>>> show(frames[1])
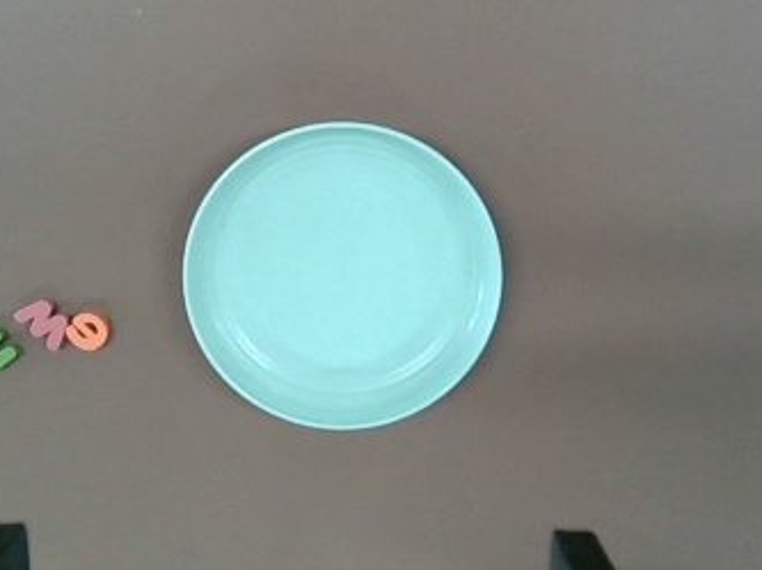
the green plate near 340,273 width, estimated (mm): 200
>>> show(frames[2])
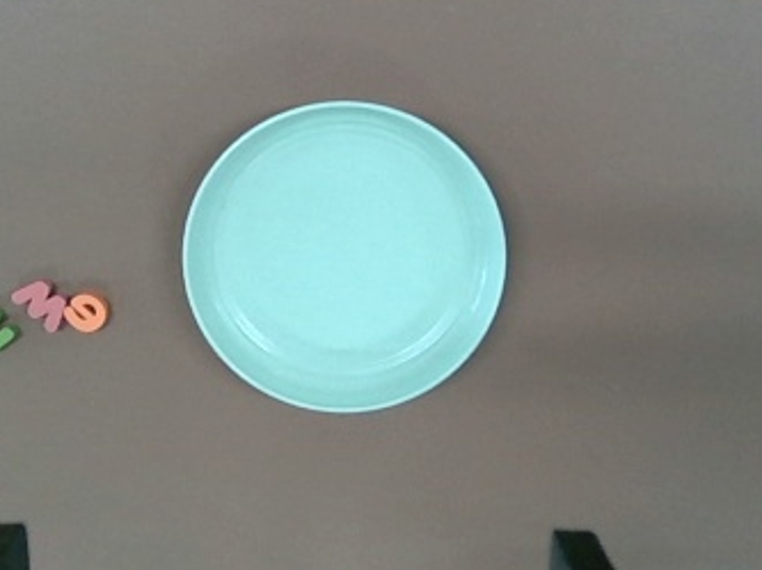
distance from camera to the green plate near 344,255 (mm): 564
